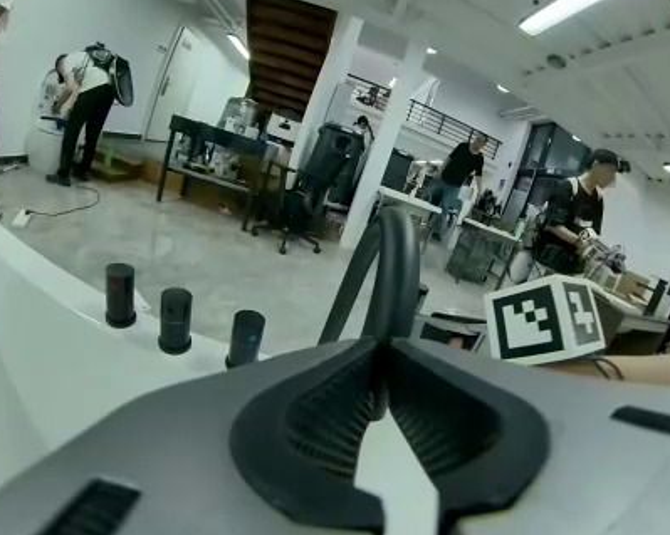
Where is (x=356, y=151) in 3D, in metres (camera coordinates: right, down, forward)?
(0.245, -1.436, 2.925)

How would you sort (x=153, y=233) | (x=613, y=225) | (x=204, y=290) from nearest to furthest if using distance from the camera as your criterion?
(x=204, y=290)
(x=153, y=233)
(x=613, y=225)

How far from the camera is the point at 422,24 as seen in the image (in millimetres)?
1952

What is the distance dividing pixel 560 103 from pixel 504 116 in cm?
271.7

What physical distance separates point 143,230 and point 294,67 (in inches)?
130.65

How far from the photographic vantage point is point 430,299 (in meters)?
2.321

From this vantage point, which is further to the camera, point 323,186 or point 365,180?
point 365,180

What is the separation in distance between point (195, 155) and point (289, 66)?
6.881 feet

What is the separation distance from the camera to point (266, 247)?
7.507 ft

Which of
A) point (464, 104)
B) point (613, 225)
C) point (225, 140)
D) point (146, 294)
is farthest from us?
point (464, 104)

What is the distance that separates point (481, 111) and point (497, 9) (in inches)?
155.90

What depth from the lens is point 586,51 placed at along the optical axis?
3.761 ft

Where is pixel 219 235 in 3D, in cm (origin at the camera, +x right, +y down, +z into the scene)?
(-103.2, -25.5, 220.4)

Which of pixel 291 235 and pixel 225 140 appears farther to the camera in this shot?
pixel 291 235

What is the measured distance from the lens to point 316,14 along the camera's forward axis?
2.329m

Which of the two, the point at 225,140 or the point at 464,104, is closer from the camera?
the point at 225,140

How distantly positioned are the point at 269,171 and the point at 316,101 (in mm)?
1053

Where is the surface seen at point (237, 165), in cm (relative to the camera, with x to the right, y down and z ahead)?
(-120.9, -118.6, 285.7)

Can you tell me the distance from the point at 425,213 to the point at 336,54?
91.95 inches

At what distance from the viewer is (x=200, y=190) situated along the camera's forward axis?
9.130 feet

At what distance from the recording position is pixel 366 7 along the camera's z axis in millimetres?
1852

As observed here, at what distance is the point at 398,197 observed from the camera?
267.9 centimetres

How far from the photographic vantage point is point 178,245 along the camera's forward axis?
180.9 cm
